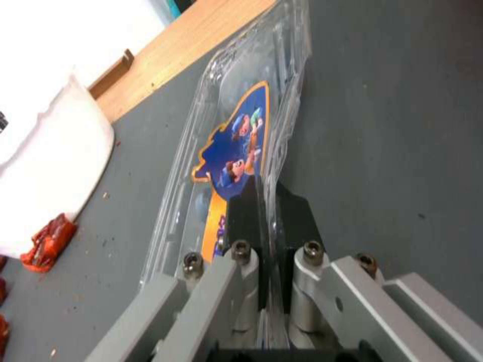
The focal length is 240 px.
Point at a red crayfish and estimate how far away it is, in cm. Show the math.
Position in the image: (54, 237)
Opposite edges: (35, 234), (61, 251)
Size in the image = √((61 - 35)² + (251 - 234)²) = 31 px
Actual size ≈ 3.5 cm
Distance from the camera = focal length · actual size / size in the image = 240 · 3.5 / 31 = 27.1 cm
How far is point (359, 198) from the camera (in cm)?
13.3
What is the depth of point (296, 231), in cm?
9.8
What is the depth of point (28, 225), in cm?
27.9
